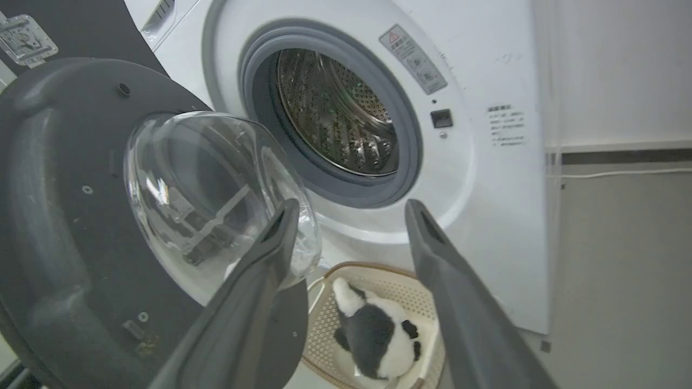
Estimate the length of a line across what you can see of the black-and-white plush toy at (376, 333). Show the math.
True size ≈ 23.3 cm
Opposite edges: (335, 280), (405, 371)
Size in the image = √((405 − 335)² + (371 − 280)²) = 115 px
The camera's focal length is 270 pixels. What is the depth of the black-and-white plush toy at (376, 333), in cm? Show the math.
Depth = focal length × true size / size in the image = 270 × 23.3 / 115 = 54.7 cm
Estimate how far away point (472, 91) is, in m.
0.244
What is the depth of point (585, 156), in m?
0.709
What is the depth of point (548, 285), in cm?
37.7
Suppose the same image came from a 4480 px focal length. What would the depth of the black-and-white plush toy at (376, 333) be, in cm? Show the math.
Depth = focal length × true size / size in the image = 4480 × 23.3 / 115 = 907.7 cm
